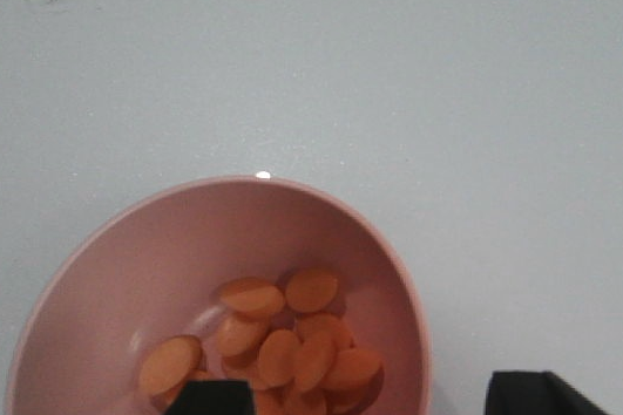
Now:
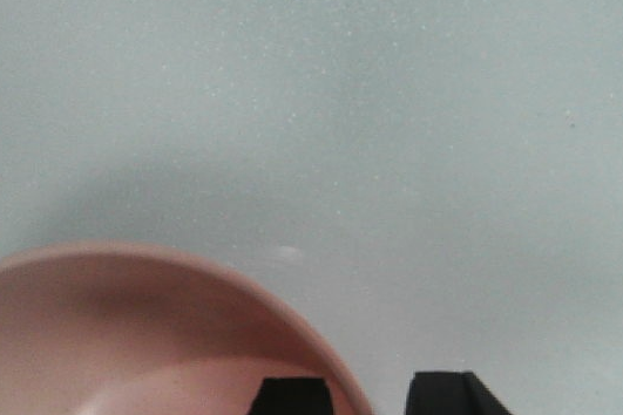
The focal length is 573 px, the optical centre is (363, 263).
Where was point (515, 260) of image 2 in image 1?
[393, 236]
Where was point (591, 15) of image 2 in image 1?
[414, 104]
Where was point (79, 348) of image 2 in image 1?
[104, 302]
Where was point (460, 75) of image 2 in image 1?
[344, 141]
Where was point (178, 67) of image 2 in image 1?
[170, 156]
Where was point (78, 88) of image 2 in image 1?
[102, 176]
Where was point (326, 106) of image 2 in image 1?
[265, 165]
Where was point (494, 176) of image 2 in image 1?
[373, 190]
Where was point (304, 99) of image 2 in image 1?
[250, 163]
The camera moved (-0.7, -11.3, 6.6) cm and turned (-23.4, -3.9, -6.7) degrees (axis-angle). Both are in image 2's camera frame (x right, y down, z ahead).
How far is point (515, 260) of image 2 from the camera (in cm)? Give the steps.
In image 1: (393, 236)
Lens distortion: small
With the camera's turn undone = (393, 236) rotated by (23.4, 3.9, 6.7) degrees = (457, -11)
Parallax in y = -11 - 260 = -271 px
Pixels from centre = -11 - 263 = -274 px
Depth = (focal length · move down - pixels from centre · move ahead) / parallax = (573 · (-11.3) - (-274) · 6.6) / (-271) = (-6474.9 - (-1808.4)) / (-271) = -4666.5 / (-271) = 17.2 cm
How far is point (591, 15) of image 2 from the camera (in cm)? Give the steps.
In image 1: (414, 104)
Lens distortion: small
With the camera's turn undone = (414, 104) rotated by (23.4, 3.9, 6.7) degrees = (510, -190)
Parallax in y = -190 - 15 = -205 px
Pixels from centre = -190 - 263 = -453 px
Depth = (focal length · move down - pixels from centre · move ahead) / parallax = (573 · (-11.3) - (-453) · 6.6) / (-205) = (-6474.9 - (-2989.8)) / (-205) = -3485.1 / (-205) = 17.0 cm
